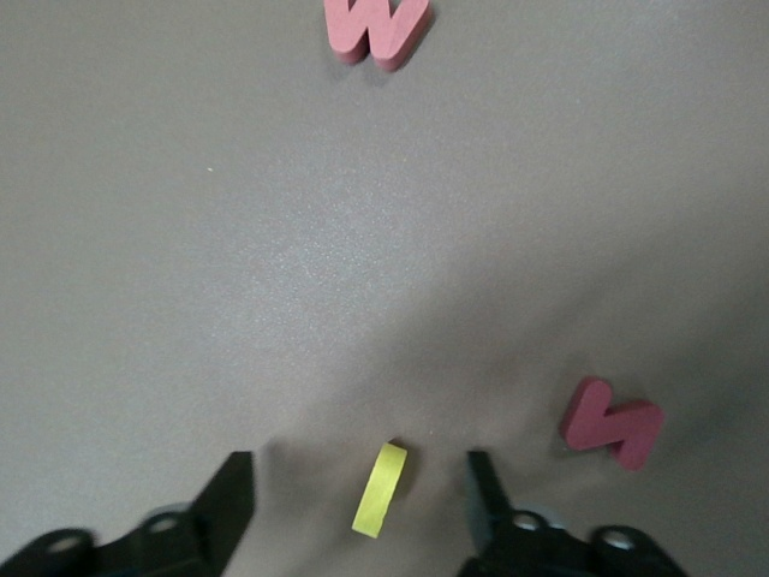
Estimate how far the yellow letter at 380,491 sits to the left or right of the gripper tips. Report lengths in centimetres. Reply in plain English.
Close to 0.8 cm to the right.
